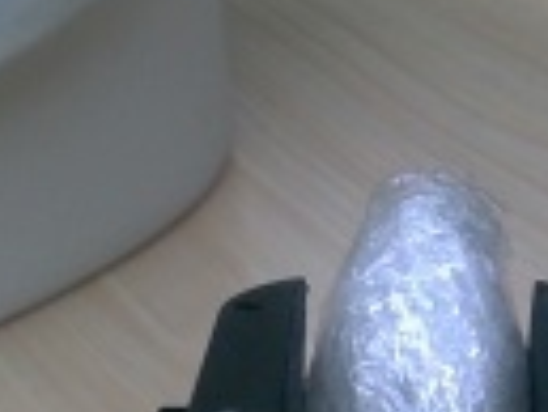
what is distance of the spot at (82,239) to the camera
A rough figure will do.
Answer:
11 inches
Can you tell how far the spot at (533,397) is from the camera? A rough figure will do.
Answer:
4 inches
Quick one: depth of the spot at (452,82)? A rough figure will do.
Answer:
13 inches
What's the z-distance of the spot at (231,206) from the camera? A rough figure will do.
Answer:
12 inches
how far away is the spot at (189,278) from the camera in this shot
A rough figure will do.
Answer:
11 inches
If I'm looking through this camera, how far away is the spot at (31,329)? A rough figure will do.
Answer:
11 inches
How much distance lies between the spot at (452,82) and the spot at (231,206), point to point? A rough figure will do.
Answer:
4 inches
Distance of the spot at (227,150) from camera < 9 inches? (yes/no)
Answer:
No
